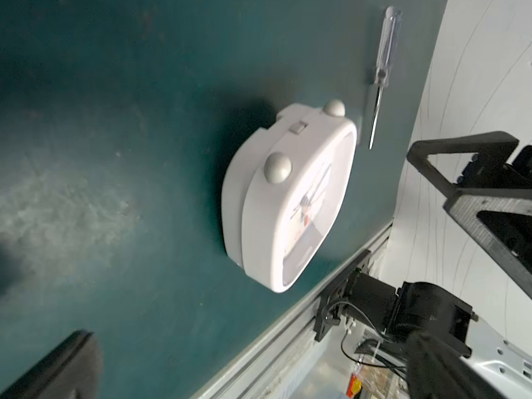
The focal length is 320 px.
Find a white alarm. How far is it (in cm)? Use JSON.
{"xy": [287, 174], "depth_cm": 14.7}
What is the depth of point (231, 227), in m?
0.17
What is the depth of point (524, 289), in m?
0.20
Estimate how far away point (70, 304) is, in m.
0.12
